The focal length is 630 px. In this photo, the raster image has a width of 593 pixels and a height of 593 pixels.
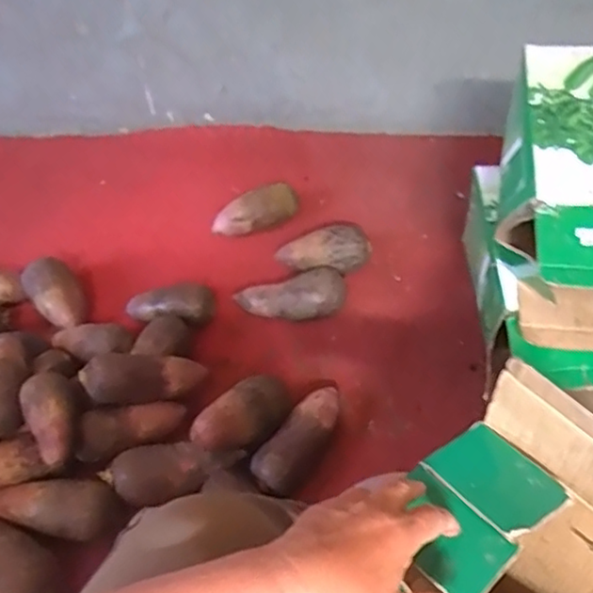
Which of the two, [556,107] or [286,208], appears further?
[286,208]

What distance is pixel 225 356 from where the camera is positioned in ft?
3.392

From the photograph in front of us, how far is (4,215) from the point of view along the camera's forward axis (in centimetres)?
116.7

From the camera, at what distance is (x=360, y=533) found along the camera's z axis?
35.0cm

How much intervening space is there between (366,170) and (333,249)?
303mm

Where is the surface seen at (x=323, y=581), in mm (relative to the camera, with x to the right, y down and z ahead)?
(14, 146, 321)

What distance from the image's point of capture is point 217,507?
387 mm

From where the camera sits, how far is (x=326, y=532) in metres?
0.346

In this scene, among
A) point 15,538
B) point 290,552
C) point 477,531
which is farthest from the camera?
point 15,538

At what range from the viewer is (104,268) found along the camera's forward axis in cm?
117.4

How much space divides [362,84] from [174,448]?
0.845m

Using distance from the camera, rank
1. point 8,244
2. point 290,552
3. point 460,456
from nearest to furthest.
1. point 290,552
2. point 460,456
3. point 8,244

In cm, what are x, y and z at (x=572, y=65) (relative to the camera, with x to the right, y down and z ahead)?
(31.0, -26.0, 70.4)

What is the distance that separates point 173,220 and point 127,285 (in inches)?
6.13

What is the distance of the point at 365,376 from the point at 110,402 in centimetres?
36.6

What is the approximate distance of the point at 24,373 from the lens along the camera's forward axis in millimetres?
888

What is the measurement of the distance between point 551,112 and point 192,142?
2.654 ft

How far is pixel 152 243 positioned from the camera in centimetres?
120.2

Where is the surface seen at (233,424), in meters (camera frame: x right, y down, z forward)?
(-0.081, 0.166, 0.815)

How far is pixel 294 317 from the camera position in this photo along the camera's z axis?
100.9 cm

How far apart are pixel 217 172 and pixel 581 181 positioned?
80.3cm

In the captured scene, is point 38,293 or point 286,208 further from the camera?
point 286,208

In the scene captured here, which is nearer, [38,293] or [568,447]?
[568,447]
